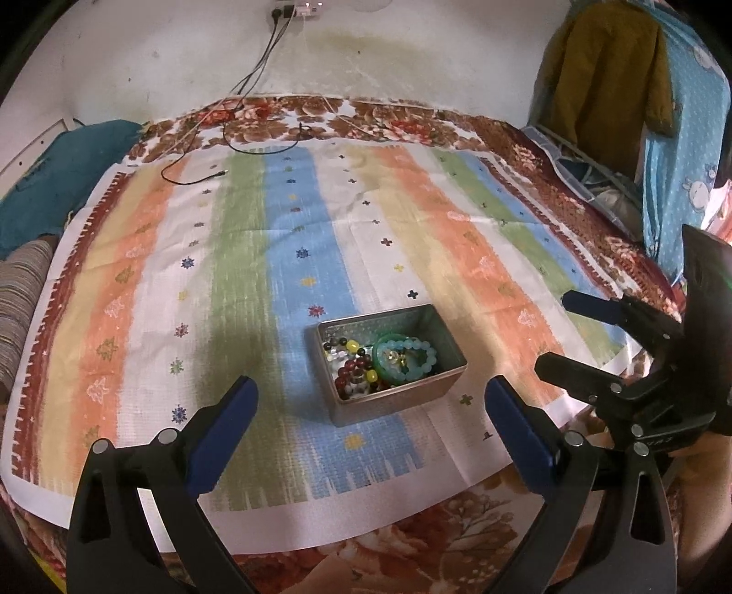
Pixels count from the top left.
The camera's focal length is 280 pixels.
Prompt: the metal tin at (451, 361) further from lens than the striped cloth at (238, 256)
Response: No.

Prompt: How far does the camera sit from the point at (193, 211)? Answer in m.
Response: 0.451 m.

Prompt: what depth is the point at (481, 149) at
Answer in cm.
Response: 91.7 cm.

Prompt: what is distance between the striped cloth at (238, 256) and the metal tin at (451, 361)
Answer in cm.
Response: 34.1 cm.

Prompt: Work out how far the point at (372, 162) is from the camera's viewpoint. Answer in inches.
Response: 26.7 in.

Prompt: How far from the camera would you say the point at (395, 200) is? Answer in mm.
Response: 565 mm.

